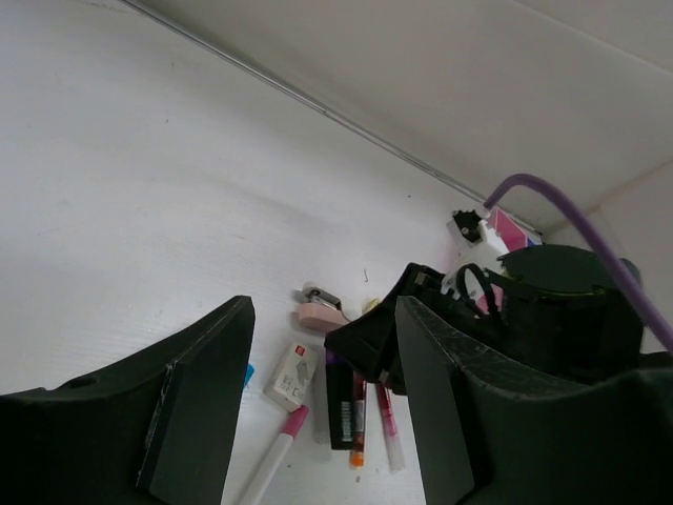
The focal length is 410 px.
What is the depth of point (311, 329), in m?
0.41
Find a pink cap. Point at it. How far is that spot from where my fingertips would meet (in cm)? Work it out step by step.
Where the fingertips would meet: pixel (323, 303), depth ≈ 14.9 cm
Pink cap: pixel (296, 421), depth ≈ 34.4 cm
Forward = object depth − fingertip depth = 34.4 − 14.9 = 19.5 cm
Right of the fingertips ≈ -3.1 cm
Down from the fingertips ≈ 12.0 cm
Total distance = √(forward² + right² + down²) = √(19.5² + (-3.1)² + 12.0²) = 23.1 cm
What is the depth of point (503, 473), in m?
0.06
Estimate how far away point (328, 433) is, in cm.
36.3
